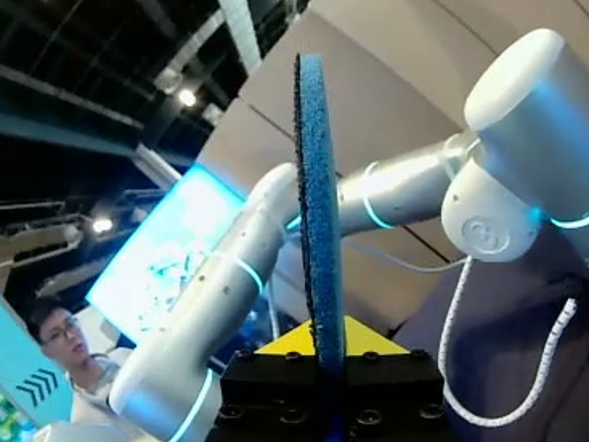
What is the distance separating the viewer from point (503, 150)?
7.20 inches

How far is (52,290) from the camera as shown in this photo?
5.254 m

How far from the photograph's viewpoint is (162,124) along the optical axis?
614.9cm

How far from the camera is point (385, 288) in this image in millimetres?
2100

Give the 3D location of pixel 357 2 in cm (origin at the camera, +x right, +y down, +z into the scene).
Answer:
(34.8, -131.5, 171.2)

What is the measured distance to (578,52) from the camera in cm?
157.3

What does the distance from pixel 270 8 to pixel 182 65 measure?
2.031 meters

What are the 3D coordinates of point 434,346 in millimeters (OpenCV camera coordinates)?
(345, 326, 768)

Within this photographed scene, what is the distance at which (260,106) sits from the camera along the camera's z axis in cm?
192.2

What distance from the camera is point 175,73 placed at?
5.608m

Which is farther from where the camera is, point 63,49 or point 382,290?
point 63,49

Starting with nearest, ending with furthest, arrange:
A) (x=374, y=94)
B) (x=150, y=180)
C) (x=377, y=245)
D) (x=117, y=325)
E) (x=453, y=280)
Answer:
(x=453, y=280) < (x=117, y=325) < (x=374, y=94) < (x=377, y=245) < (x=150, y=180)

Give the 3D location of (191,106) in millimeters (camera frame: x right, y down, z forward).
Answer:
(-2162, -2291, 6477)

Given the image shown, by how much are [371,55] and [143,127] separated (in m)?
5.790

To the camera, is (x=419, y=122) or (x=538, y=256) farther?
(x=419, y=122)

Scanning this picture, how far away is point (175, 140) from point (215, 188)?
560.2 cm

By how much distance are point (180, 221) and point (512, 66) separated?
183.2cm

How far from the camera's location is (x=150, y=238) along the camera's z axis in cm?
174.3

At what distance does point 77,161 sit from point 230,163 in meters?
4.797

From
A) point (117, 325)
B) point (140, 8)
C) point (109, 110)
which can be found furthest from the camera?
point (109, 110)

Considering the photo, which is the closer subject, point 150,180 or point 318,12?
point 318,12

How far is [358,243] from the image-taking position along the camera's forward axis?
6.701 feet

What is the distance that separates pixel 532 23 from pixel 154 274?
291.1 cm
